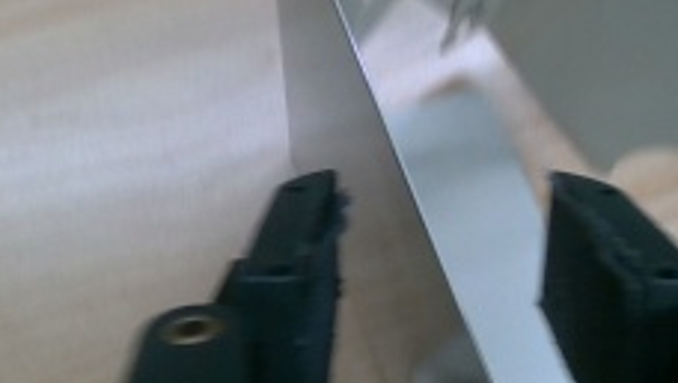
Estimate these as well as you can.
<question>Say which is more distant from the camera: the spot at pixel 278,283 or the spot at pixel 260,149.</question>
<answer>the spot at pixel 260,149</answer>
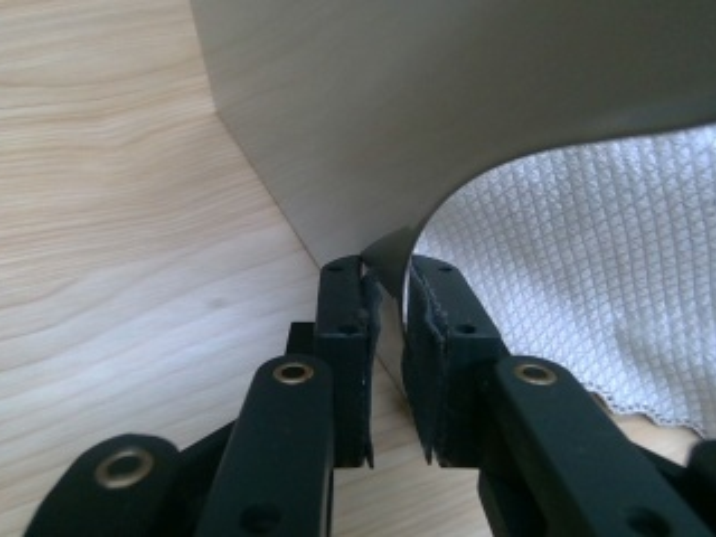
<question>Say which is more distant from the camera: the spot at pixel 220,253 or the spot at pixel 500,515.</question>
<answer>the spot at pixel 220,253</answer>
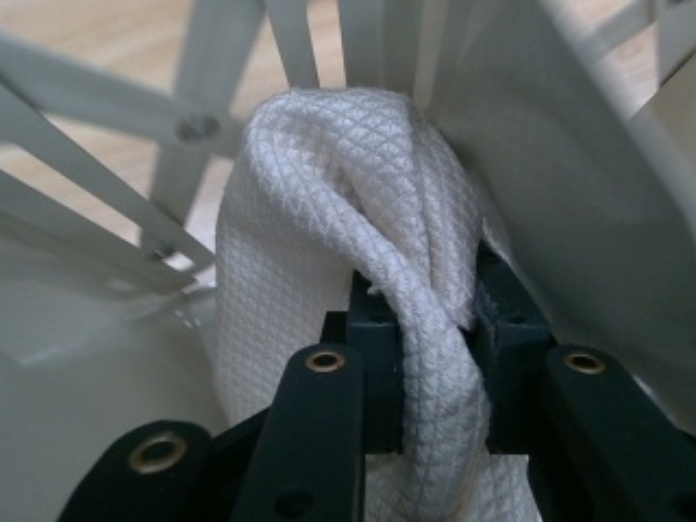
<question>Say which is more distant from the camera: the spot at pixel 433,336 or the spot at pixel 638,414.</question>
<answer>the spot at pixel 433,336</answer>
